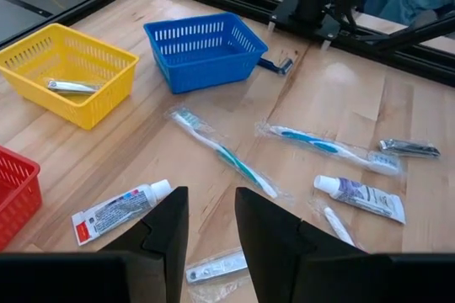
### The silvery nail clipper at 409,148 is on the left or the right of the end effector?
right

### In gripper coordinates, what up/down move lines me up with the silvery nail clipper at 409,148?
down 6.0 centimetres

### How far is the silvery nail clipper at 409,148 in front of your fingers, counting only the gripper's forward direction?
roughly 24.3 centimetres

